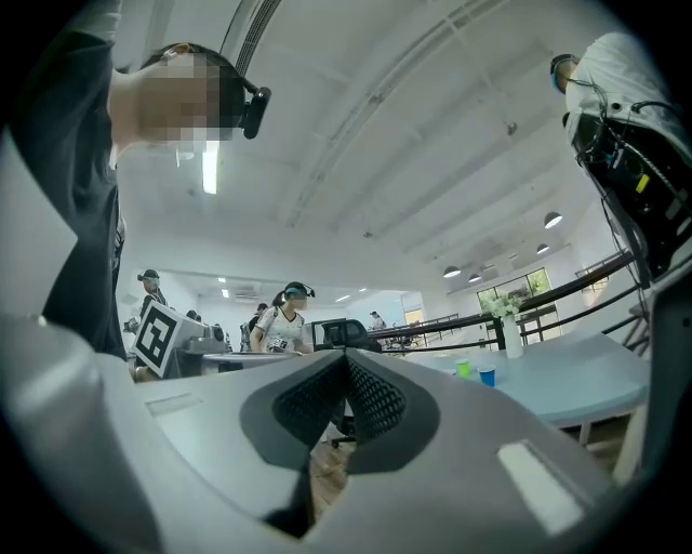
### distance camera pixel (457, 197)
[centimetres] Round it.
358 cm

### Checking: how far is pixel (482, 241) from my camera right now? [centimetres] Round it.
543 cm

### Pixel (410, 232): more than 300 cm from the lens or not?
yes

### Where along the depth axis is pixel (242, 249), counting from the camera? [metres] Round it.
3.00 m

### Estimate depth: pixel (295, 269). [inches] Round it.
140 in

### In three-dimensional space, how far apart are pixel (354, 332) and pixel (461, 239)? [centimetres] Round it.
622 cm

